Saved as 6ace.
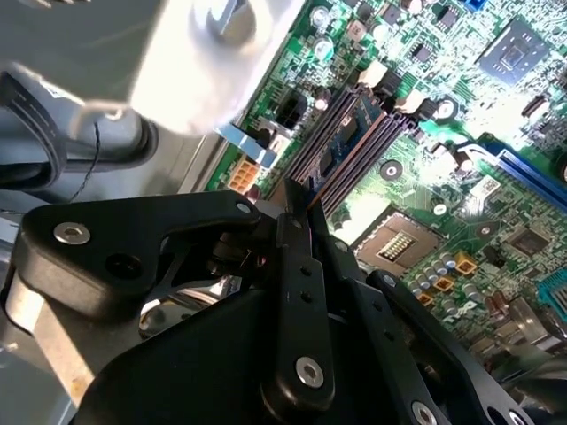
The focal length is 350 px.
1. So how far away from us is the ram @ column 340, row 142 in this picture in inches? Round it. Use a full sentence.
The ram @ column 340, row 142 appears at a camera distance of 7 inches.
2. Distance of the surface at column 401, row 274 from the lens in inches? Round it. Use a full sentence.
The surface at column 401, row 274 appears at a camera distance of 9 inches.
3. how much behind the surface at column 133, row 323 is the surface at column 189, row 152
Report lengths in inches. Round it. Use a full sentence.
The surface at column 189, row 152 is farther from the camera than the surface at column 133, row 323 by 5 inches.
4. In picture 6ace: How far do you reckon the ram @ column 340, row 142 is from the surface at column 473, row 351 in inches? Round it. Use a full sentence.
The actual distance between the ram @ column 340, row 142 and the surface at column 473, row 351 is close to 8 inches.
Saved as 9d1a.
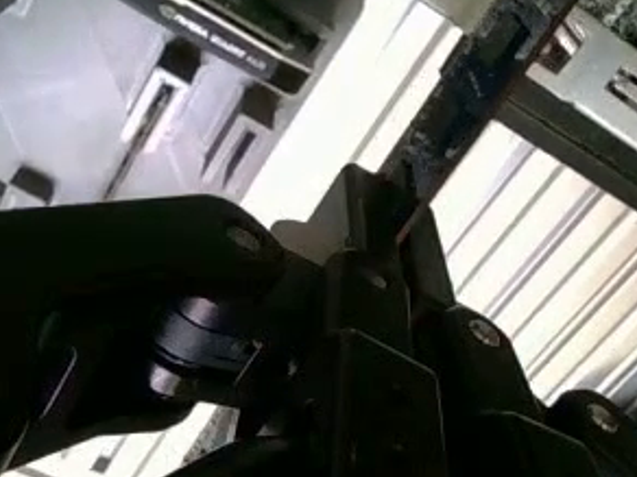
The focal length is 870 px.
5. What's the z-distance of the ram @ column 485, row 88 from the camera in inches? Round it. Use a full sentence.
Looking through the camera, the ram @ column 485, row 88 is about 5 inches away.
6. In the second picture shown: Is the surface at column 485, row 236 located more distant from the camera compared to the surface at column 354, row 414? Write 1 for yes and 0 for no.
1
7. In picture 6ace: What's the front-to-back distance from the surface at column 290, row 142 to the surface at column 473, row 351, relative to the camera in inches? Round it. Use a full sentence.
Taking the surface at column 290, row 142 as the reference, the surface at column 473, row 351 is farther away by 4 inches.
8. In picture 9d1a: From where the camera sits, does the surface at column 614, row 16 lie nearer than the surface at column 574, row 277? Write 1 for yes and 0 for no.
1
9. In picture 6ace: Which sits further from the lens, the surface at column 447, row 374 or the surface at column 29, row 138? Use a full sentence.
Given the surface at column 29, row 138 and the surface at column 447, row 374, the farther one from the lens is the surface at column 29, row 138.
